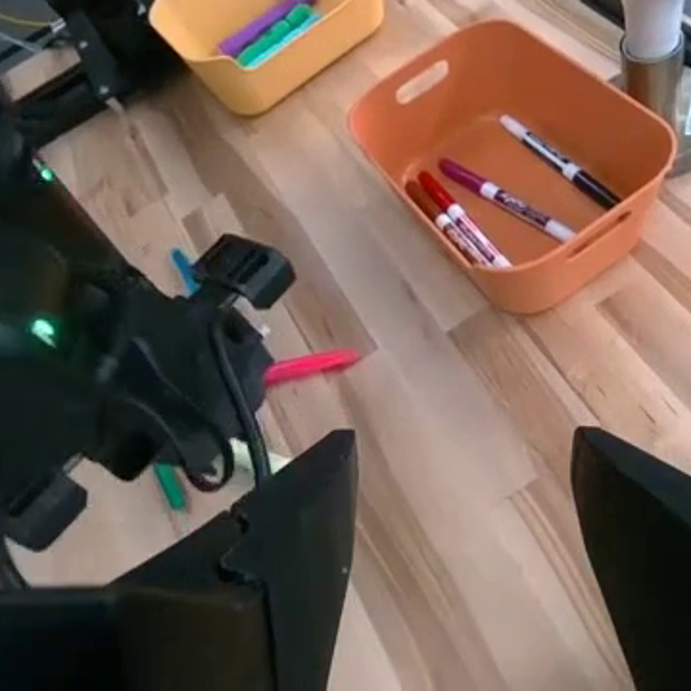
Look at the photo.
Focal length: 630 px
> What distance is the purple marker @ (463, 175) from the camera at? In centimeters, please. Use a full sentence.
The purple marker @ (463, 175) appears at a camera distance of 47.8 cm.
